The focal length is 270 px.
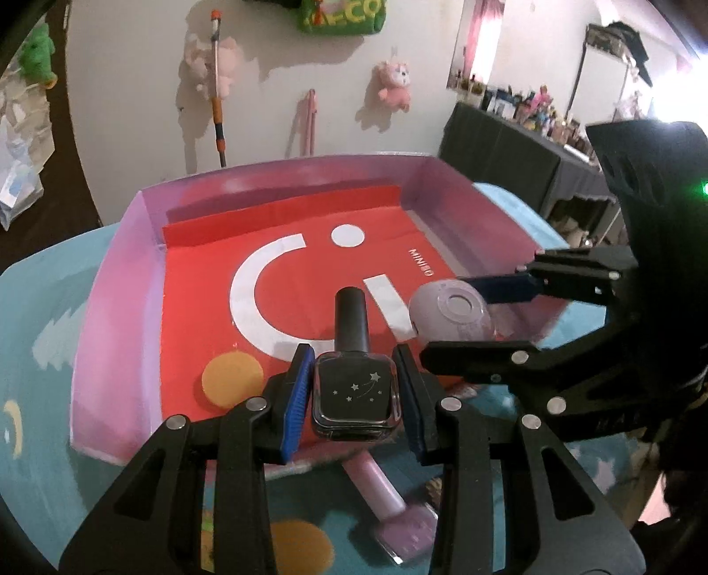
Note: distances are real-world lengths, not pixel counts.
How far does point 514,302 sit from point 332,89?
1.16 metres

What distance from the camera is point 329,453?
4.07 inches

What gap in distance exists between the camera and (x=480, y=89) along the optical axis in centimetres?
104.3

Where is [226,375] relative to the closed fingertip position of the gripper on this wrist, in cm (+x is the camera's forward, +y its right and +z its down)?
(0.9, -7.2, 1.9)

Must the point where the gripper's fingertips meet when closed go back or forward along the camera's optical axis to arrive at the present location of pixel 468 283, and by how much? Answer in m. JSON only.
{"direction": "forward", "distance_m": 0.026}

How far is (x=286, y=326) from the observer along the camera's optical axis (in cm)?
19.1

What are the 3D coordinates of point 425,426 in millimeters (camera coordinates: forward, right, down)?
(71, 22, 43)

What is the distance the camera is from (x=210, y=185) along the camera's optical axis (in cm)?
21.6

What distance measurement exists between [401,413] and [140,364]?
168mm

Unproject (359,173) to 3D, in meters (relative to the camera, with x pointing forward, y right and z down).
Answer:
(0.272, 0.009, -0.115)

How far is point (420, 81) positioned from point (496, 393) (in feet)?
4.49

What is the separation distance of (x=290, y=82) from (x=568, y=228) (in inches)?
83.79

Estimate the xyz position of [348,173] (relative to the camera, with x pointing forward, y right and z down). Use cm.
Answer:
(26.8, -0.3, -11.3)

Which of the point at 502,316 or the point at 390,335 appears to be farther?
the point at 502,316

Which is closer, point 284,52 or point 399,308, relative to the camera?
point 399,308

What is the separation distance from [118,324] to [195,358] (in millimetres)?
60

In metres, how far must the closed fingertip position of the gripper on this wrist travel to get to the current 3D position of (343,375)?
0.03

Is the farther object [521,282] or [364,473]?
[521,282]

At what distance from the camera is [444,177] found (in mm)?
272

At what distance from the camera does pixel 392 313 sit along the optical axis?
0.21 metres

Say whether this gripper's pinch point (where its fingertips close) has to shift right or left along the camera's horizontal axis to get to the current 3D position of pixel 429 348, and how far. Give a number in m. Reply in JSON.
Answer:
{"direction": "right", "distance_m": 0.035}

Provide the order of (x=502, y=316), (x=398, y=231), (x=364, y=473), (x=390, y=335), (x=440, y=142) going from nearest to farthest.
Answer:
(x=364, y=473) < (x=390, y=335) < (x=502, y=316) < (x=398, y=231) < (x=440, y=142)

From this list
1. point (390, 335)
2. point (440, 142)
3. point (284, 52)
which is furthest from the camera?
point (440, 142)

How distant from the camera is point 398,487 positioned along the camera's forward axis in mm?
124

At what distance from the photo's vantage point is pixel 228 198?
0.764ft

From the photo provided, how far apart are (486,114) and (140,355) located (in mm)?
1438

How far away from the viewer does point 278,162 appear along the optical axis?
0.23 m
